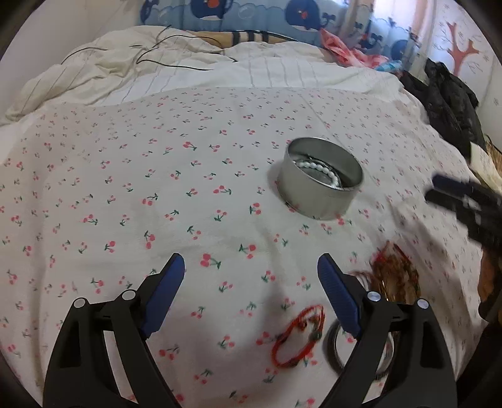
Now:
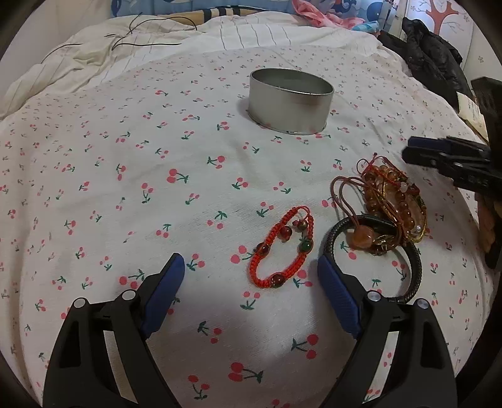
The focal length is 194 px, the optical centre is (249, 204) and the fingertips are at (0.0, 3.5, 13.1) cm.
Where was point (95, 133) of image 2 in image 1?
[117, 181]
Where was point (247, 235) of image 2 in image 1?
[271, 324]
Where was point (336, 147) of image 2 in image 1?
[355, 237]
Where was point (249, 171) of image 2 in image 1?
[276, 264]
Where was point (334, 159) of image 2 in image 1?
[352, 252]
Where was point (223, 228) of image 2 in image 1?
[252, 317]
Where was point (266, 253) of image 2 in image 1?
[285, 341]
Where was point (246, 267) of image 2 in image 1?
[268, 351]
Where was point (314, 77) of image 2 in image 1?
[344, 152]
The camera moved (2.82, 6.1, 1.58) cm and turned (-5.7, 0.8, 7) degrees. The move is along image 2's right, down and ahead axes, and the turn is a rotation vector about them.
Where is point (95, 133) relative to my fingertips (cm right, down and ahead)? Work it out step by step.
Match in image 1: (117, 181)
Lens distortion: too large to triangulate
Estimated depth ≈ 17.3 cm
Right of the camera ≈ -19.3 cm
Down from the camera ≈ -9.0 cm
From the fingertips = (right, down, depth) − fingertips = (-19.3, -9.0, 17.3) − (0.0, 3.5, 13.1) = (-19.3, -12.5, 4.2) cm
Between the fingers? no
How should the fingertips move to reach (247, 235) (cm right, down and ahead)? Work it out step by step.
Match in image 1: (271, 324)
Lens distortion: too large to triangulate
Estimated depth ≈ 12.7 cm
Right of the camera = (x − centre x) × depth / focal length = (247 − 249) × 12.7 / 194 = -0.1 cm
Down from the camera = (y − centre y) × depth / focal length = (235 − 204) × 12.7 / 194 = 2.0 cm
From the fingertips = (right, down, depth) − fingertips = (-0.1, 2.0, 12.7) − (0.0, 3.5, 13.1) = (-0.1, -1.5, -0.4) cm
Between the fingers? maybe
